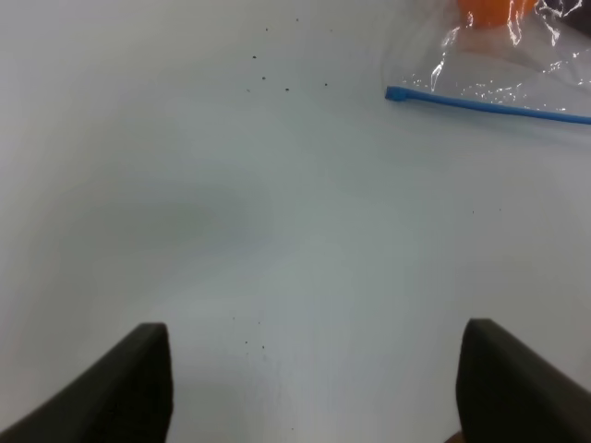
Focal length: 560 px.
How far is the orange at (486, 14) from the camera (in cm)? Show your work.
Real size: about 6.0 cm
Edge pixels: (461, 14), (526, 14)
Size in the image = 526 - 461 = 65 px
Depth = focal length * real size / size in the image = 560 * 6.0 / 65 = 51.7 cm
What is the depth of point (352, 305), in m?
0.349
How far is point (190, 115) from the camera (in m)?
0.436
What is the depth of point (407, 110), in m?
0.453
